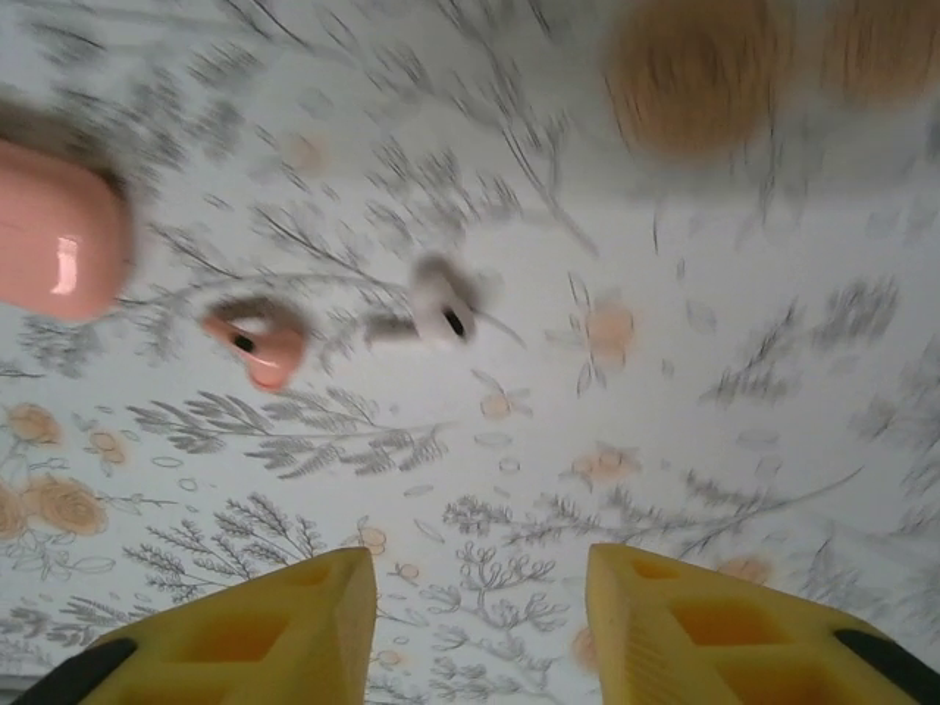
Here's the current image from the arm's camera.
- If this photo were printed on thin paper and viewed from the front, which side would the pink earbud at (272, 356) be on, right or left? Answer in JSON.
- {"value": "left"}
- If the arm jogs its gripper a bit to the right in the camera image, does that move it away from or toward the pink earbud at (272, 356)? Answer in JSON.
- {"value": "away from"}
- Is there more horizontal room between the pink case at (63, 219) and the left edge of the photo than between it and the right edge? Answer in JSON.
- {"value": "no"}
